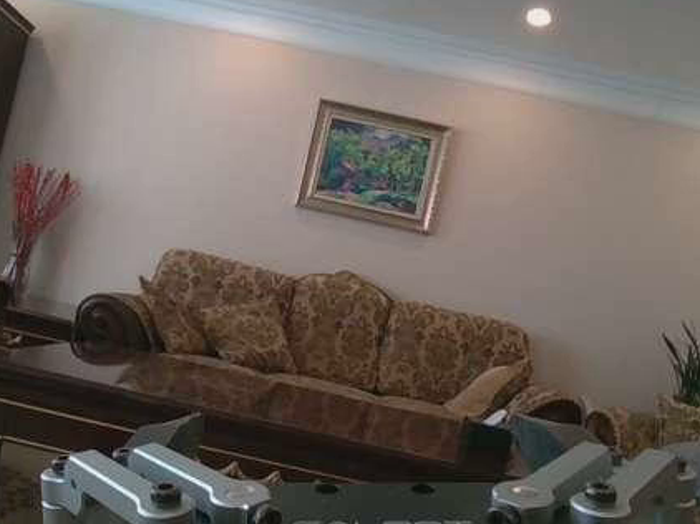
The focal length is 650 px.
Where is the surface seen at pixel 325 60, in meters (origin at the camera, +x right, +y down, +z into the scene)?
(-0.147, -1.209, 3.921)

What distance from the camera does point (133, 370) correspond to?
6.508 feet

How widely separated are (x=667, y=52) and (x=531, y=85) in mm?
731

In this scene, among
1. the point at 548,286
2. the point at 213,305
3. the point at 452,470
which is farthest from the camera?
the point at 548,286

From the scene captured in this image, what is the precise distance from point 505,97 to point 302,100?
1206 mm

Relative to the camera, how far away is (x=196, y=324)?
320.2cm

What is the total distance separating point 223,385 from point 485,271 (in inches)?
85.28

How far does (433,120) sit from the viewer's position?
3.904 metres

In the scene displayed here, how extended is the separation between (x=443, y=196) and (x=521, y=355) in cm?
104.0

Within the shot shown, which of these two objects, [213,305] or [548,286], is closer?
[213,305]

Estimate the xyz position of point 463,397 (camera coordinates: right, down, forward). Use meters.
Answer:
(0.559, 0.670, 3.215)

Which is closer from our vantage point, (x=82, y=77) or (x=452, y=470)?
(x=452, y=470)

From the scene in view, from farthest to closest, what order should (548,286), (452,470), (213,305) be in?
(548,286) > (213,305) > (452,470)

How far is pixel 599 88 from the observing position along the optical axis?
3921mm

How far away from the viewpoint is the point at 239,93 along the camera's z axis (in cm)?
389.6

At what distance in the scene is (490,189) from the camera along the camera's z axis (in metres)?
3.875

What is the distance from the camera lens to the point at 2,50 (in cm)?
364.0

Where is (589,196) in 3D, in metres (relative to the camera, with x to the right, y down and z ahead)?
(1.411, -0.385, 3.881)

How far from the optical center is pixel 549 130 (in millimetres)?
3910

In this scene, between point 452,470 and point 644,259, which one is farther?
point 644,259

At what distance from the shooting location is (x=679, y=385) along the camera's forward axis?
11.846 feet

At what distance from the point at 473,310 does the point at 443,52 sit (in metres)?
1.551

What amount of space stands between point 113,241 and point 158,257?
288 mm
